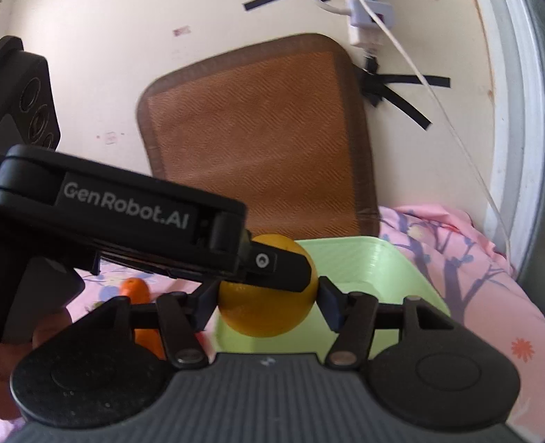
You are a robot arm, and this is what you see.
How much distance lies between pixel (179, 319) and the green tub at (387, 272), point to point?
a: 46.4 centimeters
b: 23.5 centimeters
b
How much distance lies between pixel (460, 178) and pixel (318, 226), point to point?
a: 27.9 centimeters
b: 17.3 centimeters
c: 10.7 centimeters
d: 6.6 centimeters
a
How much distance lies between pixel (266, 79) and pixel (256, 114), point to point?
a: 11.3 centimeters
b: 5.7 centimeters
b
How much distance lies between pixel (112, 42) and pixel (417, 407), point to point?
a: 16.0 centimeters
b: 31.9 centimeters
c: 63.5 centimeters
d: 8.0 centimeters
c
Checking: how far is pixel (256, 114) from my camera right now?
a: 53.4 centimeters
b: 75.7 centimeters
c: 37.7 centimeters
c
ok so pixel (417, 407) and pixel (179, 319), which one is further away from the camera in this shot
a: pixel (417, 407)
b: pixel (179, 319)
b
